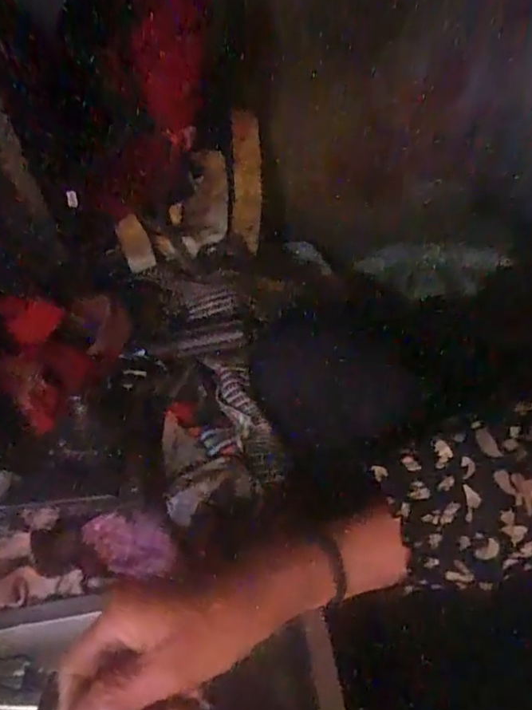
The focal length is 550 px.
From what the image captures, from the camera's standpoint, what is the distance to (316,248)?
0.699 metres

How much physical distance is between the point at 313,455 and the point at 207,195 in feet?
0.935

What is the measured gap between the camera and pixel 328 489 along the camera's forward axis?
359mm

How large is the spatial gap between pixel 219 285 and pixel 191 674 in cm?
29.2

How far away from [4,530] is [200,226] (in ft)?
1.008

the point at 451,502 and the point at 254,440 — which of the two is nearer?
the point at 451,502

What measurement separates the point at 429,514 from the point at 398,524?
0.064ft

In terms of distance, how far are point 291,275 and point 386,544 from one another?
1.612ft

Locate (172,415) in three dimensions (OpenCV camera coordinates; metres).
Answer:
(-0.072, 0.046, 0.422)

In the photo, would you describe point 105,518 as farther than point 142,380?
No

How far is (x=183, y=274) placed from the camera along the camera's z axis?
0.473m

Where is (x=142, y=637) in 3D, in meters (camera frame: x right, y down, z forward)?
(-0.060, 0.136, 0.263)

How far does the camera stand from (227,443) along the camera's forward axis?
39.0cm

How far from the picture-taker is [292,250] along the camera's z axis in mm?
722

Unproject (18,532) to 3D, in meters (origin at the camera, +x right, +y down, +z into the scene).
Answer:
(-0.158, 0.113, 0.348)

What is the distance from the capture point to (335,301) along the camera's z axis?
753 mm

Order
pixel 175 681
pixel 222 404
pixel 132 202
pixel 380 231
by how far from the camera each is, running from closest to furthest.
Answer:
1. pixel 175 681
2. pixel 222 404
3. pixel 132 202
4. pixel 380 231

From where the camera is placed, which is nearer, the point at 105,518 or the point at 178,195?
the point at 105,518

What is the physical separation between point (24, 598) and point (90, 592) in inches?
1.64

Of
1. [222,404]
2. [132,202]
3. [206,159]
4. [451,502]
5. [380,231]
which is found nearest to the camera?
[451,502]

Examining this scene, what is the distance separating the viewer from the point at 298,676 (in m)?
0.300

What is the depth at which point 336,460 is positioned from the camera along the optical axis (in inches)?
14.74

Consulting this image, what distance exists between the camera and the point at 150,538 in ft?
1.162
